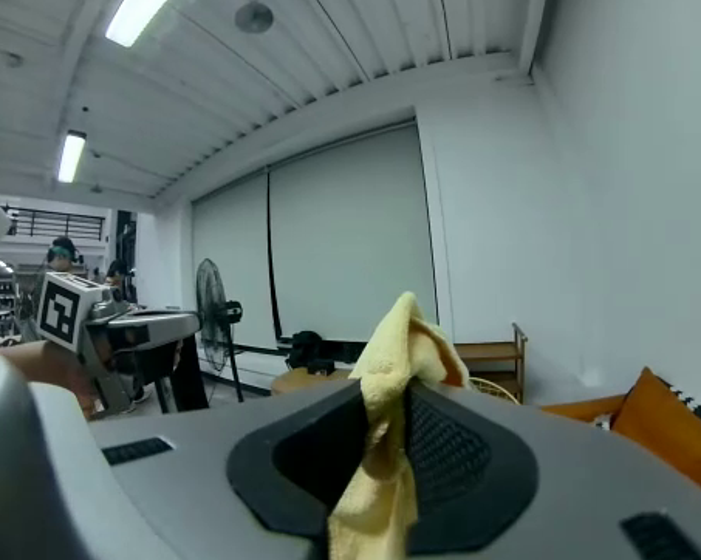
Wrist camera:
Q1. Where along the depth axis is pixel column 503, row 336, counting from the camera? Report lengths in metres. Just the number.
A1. 1.38

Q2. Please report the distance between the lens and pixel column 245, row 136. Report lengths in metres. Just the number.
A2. 2.49

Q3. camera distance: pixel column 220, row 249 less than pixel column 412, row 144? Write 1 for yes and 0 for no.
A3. 0

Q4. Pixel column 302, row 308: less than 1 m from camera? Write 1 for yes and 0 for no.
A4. 0

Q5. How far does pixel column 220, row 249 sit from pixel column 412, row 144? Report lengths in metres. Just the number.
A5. 2.77

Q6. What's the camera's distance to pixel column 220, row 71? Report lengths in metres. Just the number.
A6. 1.43

